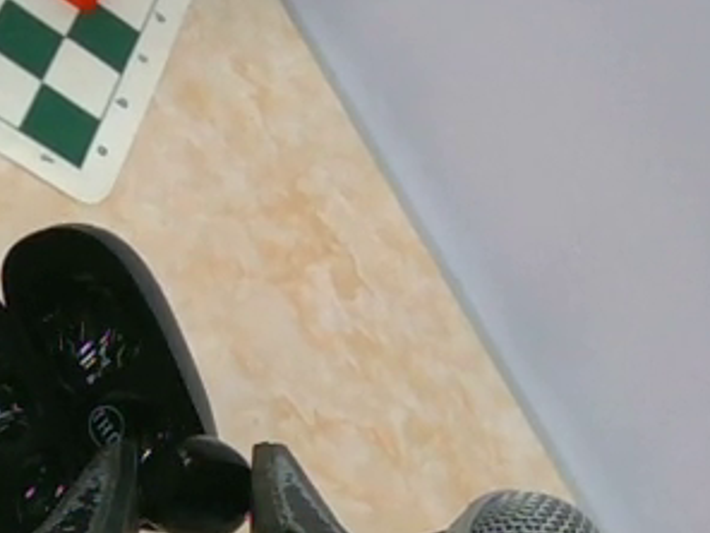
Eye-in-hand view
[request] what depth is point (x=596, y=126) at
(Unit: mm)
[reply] 635
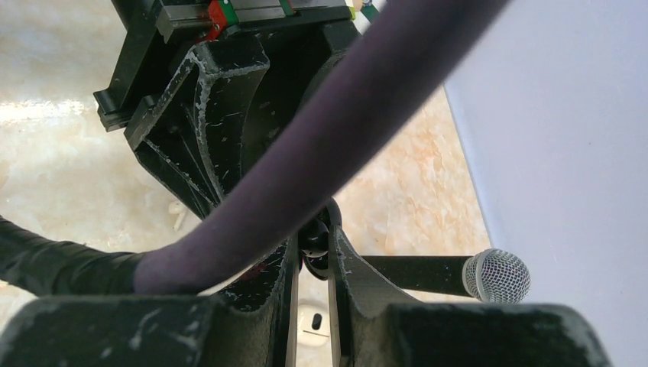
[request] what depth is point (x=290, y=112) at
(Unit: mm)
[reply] 148
